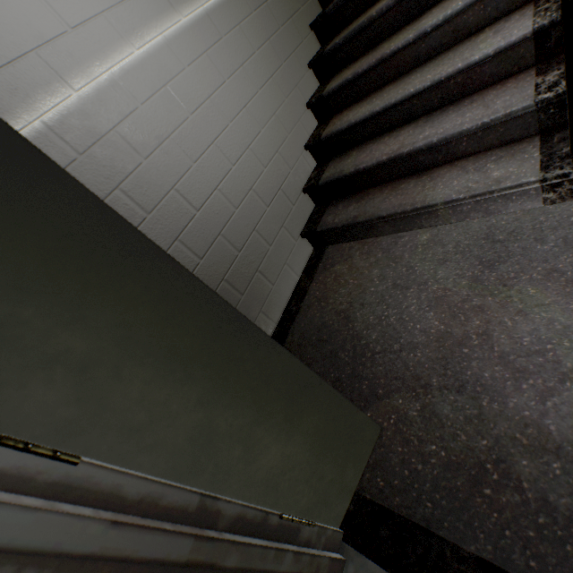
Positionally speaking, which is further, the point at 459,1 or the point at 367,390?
the point at 459,1

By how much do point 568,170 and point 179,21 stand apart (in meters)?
1.97

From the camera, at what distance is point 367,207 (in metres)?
1.81

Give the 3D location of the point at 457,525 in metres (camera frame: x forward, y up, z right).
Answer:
(0.83, -0.70, 0.50)

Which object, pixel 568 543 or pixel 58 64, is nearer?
pixel 568 543

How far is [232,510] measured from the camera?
0.69m

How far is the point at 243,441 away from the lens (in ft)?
2.33

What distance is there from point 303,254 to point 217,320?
1.56 meters

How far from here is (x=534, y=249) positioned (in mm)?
1188

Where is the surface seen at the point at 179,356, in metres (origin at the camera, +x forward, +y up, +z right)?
(0.59, -0.14, -0.22)

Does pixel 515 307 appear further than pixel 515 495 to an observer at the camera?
Yes

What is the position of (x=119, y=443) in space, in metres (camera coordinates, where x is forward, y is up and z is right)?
(0.53, -0.29, -0.31)

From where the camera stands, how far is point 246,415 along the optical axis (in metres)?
0.71

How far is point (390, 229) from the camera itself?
1757mm

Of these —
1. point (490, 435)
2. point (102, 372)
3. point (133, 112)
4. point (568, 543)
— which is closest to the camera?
point (102, 372)

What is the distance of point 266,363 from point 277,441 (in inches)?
9.2

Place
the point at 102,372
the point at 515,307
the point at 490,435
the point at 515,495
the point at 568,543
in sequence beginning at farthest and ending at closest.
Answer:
the point at 515,307 → the point at 490,435 → the point at 515,495 → the point at 568,543 → the point at 102,372

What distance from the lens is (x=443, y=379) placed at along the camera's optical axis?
1096 mm

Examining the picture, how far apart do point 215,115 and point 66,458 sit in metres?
1.74

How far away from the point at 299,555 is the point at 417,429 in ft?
1.83

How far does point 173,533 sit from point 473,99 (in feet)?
6.94

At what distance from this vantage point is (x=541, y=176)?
1.18 metres

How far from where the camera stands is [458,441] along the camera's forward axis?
95cm
